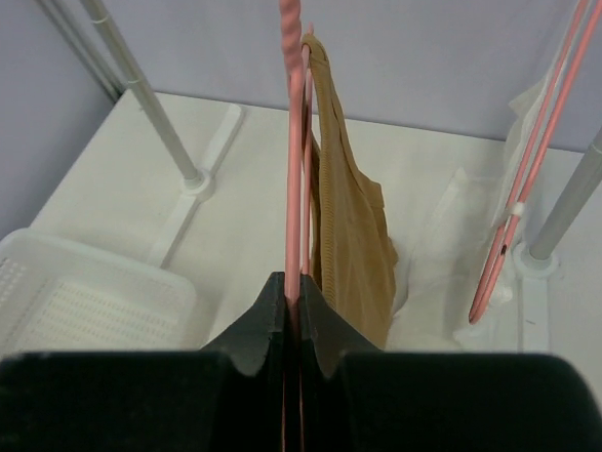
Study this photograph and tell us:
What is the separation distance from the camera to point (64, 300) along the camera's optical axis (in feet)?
2.111

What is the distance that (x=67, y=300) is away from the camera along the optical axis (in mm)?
642

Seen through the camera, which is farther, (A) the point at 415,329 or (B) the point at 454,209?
(B) the point at 454,209

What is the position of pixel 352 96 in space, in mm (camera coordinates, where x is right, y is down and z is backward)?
(89, -224, -698)

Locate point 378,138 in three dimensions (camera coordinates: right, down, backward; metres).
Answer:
(0.137, -0.154, -0.713)

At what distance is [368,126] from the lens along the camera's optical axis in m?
0.731

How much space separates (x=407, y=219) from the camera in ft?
2.052

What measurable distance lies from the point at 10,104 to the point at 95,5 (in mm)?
426

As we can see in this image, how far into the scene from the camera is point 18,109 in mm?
717

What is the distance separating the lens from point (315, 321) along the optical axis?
96 millimetres

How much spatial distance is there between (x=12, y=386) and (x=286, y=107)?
78.4 cm

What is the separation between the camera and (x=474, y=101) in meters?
0.624

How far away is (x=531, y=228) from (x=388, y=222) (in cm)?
20.6

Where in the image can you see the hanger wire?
(294, 134)

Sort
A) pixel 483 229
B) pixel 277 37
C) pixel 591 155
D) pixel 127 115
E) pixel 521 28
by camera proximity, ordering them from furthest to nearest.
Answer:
pixel 127 115
pixel 277 37
pixel 483 229
pixel 521 28
pixel 591 155

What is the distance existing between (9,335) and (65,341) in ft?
0.291

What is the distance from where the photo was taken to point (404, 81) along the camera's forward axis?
633 millimetres

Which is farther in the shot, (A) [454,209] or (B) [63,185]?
(B) [63,185]
